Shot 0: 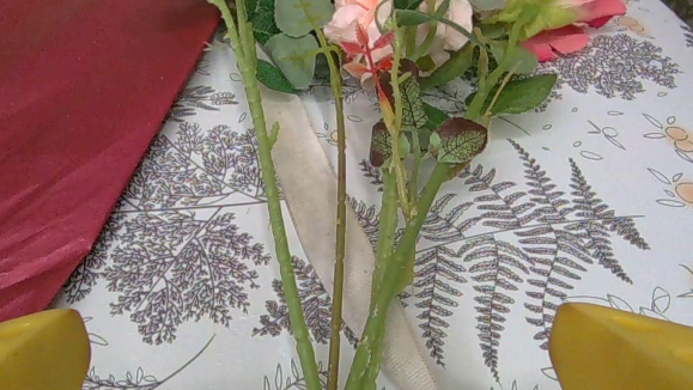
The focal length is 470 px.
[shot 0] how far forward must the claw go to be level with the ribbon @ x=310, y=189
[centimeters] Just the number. 11.1
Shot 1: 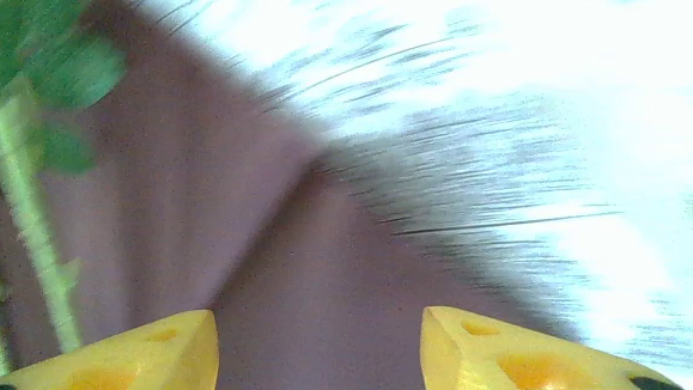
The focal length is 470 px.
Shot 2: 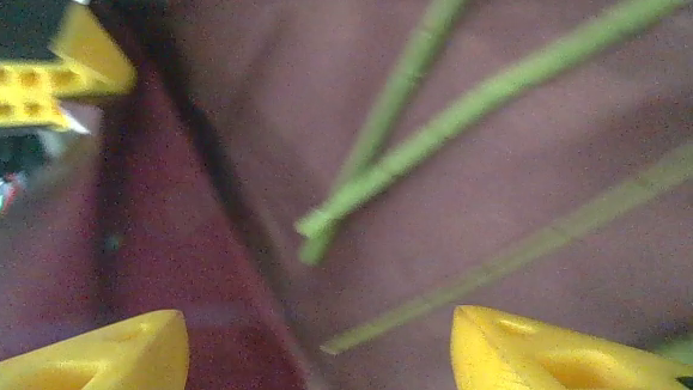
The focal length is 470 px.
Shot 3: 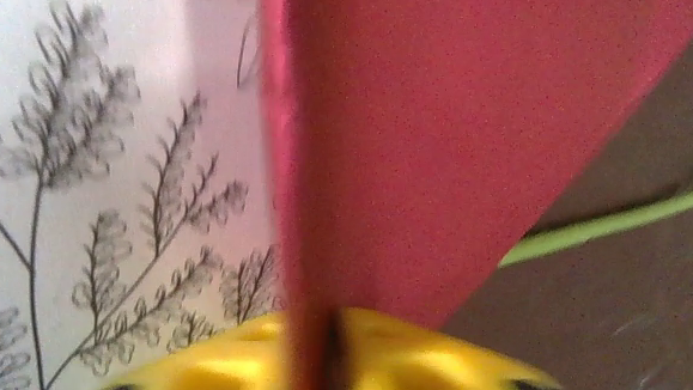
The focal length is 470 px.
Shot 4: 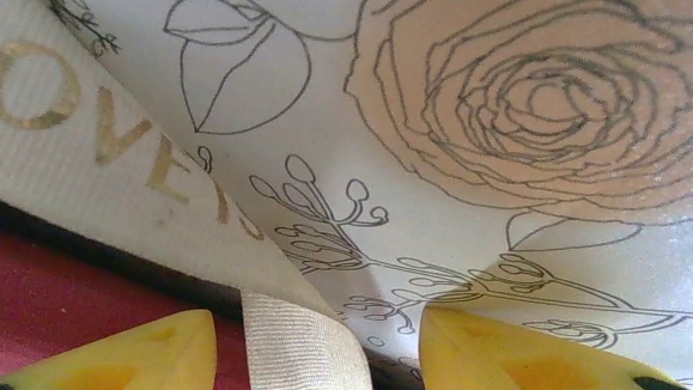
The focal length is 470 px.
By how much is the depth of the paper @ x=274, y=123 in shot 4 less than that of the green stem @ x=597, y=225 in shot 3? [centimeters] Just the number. 9.3
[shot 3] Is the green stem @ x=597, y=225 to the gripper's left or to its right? right
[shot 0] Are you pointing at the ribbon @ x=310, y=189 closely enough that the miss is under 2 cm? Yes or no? no
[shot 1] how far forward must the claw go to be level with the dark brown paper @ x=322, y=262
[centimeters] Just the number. 8.3
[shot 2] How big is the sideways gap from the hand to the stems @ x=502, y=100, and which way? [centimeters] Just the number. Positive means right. 5.8
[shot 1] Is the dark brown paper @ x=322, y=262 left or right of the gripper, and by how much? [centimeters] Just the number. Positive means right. 0.3
